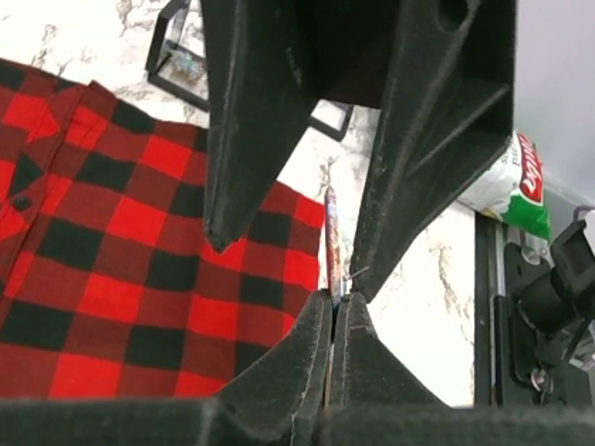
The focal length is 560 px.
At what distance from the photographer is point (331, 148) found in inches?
25.80

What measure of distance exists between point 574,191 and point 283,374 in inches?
34.74

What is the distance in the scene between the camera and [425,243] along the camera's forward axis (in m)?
0.63

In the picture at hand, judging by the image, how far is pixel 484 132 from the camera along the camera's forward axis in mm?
182

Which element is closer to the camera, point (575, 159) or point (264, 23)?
point (264, 23)

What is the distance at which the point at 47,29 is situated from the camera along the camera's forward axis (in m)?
0.58

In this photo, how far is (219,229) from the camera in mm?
179

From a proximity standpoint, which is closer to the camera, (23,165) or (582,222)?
(23,165)

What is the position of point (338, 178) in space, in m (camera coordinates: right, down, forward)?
(0.048, -0.050, 0.630)

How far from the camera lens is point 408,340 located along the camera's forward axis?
53.3 centimetres

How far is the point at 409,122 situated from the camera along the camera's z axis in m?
0.14

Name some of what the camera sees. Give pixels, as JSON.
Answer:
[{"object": "brooch", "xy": [328, 236]}]

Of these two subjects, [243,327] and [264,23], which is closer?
[264,23]

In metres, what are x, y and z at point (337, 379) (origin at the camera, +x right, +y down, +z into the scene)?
(0.006, 0.024, 0.086)

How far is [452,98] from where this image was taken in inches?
6.52

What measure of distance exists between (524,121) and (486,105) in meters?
0.69

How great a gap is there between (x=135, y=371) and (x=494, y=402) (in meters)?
0.35

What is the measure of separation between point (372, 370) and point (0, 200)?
1.399 ft
